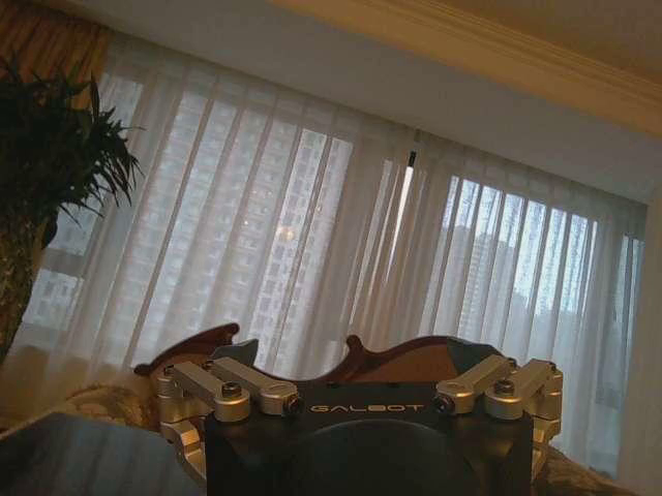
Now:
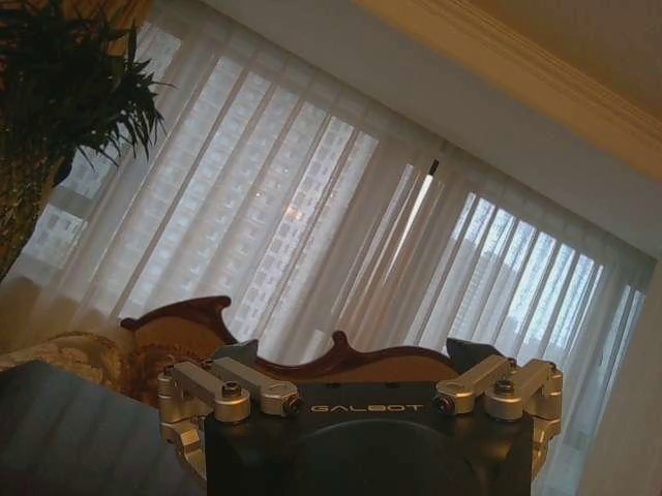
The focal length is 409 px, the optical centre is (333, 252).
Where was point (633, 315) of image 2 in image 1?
[636, 264]
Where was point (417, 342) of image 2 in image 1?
[431, 332]
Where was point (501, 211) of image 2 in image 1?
[486, 188]
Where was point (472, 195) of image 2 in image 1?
[455, 178]
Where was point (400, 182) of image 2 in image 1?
[382, 179]
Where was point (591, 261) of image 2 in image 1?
[584, 219]
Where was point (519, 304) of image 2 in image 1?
[523, 275]
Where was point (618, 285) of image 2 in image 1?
[615, 237]
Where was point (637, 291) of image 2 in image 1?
[635, 240]
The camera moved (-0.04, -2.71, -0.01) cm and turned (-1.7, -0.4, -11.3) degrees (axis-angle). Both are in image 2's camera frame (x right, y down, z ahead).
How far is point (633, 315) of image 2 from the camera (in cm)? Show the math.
In image 1: (636, 264)
Lens distortion: small
Corrected for the turn = (636, 264) rotated by (1.7, 0.4, 11.3) degrees = (633, 312)
Parallax in y = 312 − 315 = -3 px, too small to triangulate
Estimated depth ≈ 284.9 cm
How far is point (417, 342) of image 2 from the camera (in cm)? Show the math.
In image 1: (431, 332)
Lens distortion: small
Corrected for the turn = (431, 332) rotated by (1.7, 0.4, 11.3) degrees = (417, 337)
Parallax in y = 337 − 342 = -5 px, too small to triangulate
Estimated depth ≈ 257.0 cm
